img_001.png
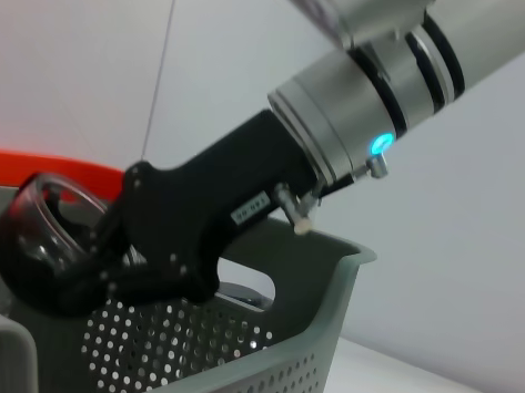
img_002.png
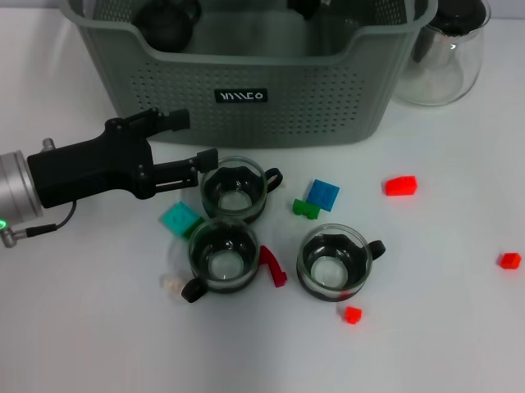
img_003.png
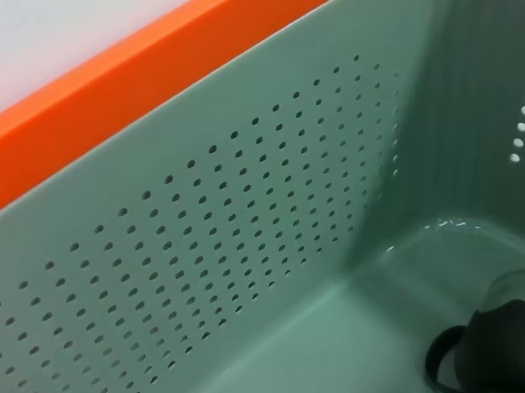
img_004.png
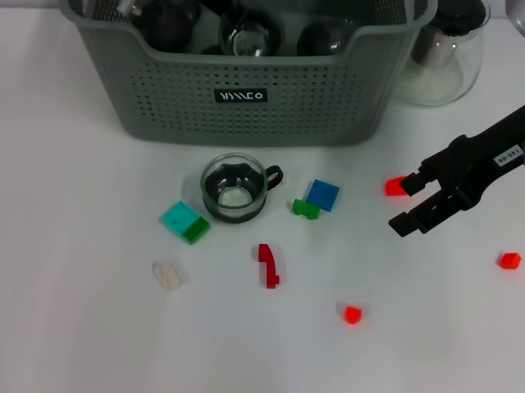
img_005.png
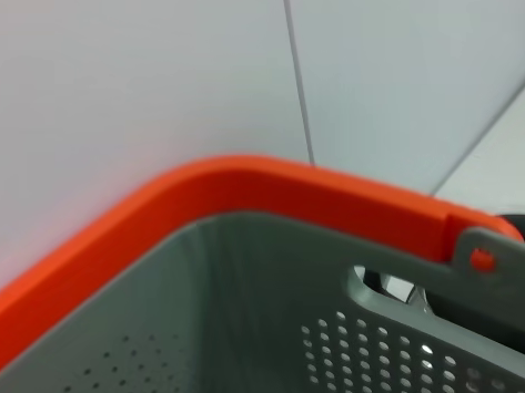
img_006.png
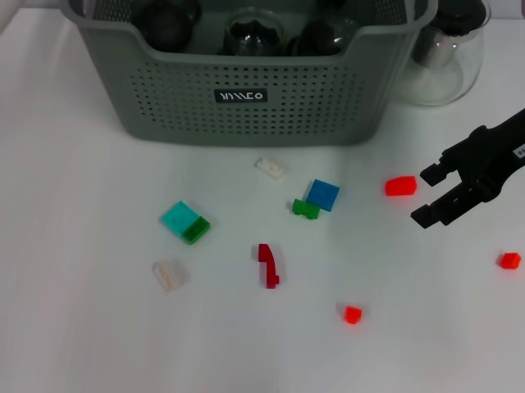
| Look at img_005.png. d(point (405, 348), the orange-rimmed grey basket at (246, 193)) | 96 mm |
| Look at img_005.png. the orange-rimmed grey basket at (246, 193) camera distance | 284 mm |
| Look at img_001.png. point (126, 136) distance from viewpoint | 564 mm |
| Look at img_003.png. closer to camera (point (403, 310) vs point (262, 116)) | point (262, 116) |
